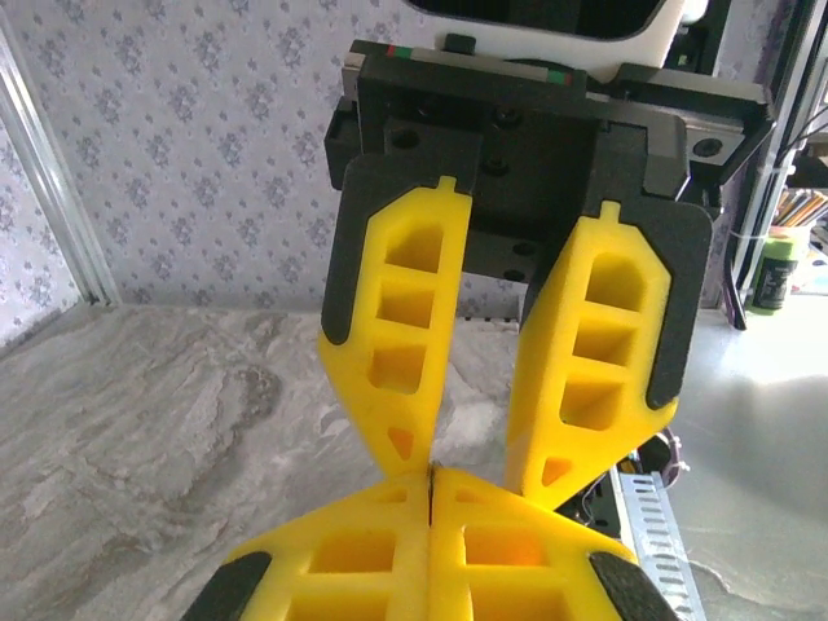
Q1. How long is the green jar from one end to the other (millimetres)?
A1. I'd guess 108 mm.

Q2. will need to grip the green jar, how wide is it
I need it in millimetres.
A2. roughly 45 mm

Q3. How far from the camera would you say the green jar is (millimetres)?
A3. 664 mm or so.

